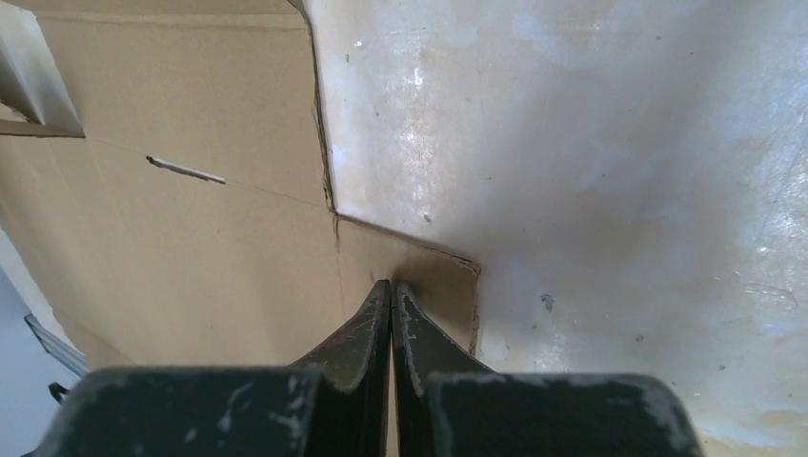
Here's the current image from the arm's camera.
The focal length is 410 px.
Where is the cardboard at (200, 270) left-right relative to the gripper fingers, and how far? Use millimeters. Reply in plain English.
The lateral move that lines the hand up with the cardboard at (200, 270) is 114 millimeters left.
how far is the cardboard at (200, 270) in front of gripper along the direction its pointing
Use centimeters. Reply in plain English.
To be level with the cardboard at (200, 270), the gripper must still advance 5.6 centimeters.
